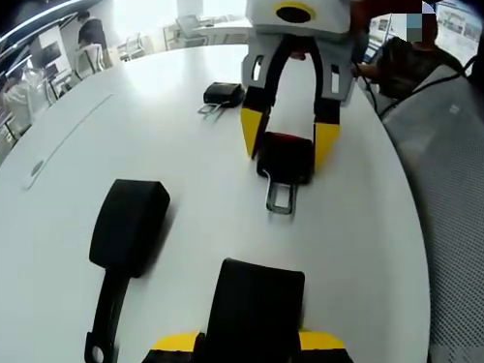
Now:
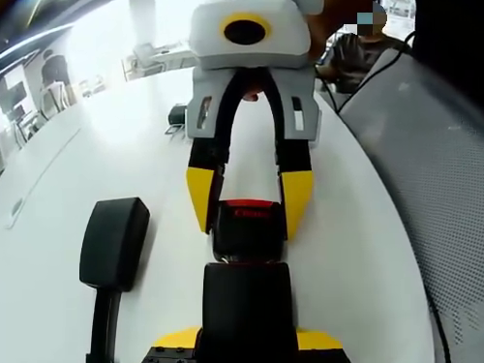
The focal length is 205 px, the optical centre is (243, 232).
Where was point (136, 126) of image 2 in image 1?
[170, 98]
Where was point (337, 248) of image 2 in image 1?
[359, 268]
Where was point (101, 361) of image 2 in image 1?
[101, 341]
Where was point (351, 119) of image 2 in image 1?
[393, 127]
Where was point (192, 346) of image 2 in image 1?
[190, 350]
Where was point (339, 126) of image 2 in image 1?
[382, 132]
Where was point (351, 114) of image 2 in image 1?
[394, 122]
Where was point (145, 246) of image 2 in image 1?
[162, 231]
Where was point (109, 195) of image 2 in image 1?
[131, 173]
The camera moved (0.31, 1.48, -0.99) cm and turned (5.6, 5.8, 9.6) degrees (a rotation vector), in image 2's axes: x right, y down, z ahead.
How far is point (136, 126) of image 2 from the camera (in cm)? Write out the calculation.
Same point in image 1: (170, 98)
Lens distortion: too large to triangulate
Estimated depth ≈ 28.1 cm
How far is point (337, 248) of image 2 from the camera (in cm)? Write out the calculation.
Same point in image 1: (359, 268)
Lens distortion: too large to triangulate
Estimated depth ≈ 15.5 cm
